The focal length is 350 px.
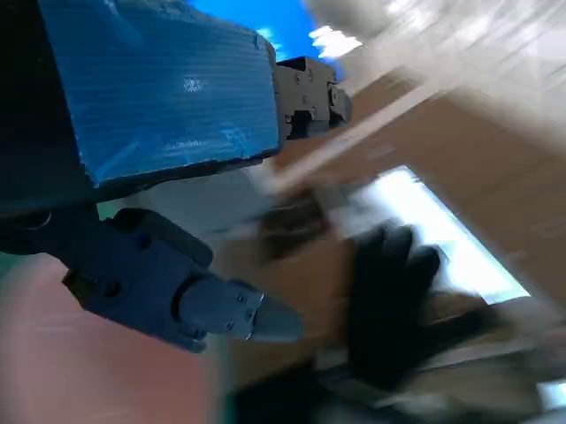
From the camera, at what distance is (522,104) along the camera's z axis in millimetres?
2871

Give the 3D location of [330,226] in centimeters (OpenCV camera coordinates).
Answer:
(41.0, 10.6, 294.9)

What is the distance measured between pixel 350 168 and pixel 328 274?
121.8cm

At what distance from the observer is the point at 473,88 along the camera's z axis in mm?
3248

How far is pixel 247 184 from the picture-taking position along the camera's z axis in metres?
1.173

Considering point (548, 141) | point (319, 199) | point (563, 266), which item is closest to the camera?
point (563, 266)

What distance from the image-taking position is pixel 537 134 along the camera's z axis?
8.367ft

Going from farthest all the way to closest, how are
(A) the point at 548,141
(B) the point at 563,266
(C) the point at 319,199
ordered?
(C) the point at 319,199, (A) the point at 548,141, (B) the point at 563,266

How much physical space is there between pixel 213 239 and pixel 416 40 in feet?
11.134

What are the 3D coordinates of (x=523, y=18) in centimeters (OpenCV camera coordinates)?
(189.1, -153.4, 268.6)

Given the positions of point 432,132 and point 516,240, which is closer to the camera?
point 516,240

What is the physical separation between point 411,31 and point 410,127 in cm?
106.8

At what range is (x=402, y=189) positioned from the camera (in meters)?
2.840

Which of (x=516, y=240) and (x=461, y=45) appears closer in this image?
(x=516, y=240)

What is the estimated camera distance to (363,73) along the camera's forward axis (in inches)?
150.91

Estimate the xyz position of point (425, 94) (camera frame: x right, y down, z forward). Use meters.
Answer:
(1.484, -1.240, 3.556)

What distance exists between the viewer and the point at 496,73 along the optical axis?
298.4 centimetres

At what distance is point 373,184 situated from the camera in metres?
3.047

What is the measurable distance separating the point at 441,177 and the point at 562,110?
40.11 inches

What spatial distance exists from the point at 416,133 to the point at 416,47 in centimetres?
103.4

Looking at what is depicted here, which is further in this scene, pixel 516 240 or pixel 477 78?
pixel 477 78

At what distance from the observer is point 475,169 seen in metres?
2.609

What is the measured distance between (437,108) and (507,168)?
1.106 metres
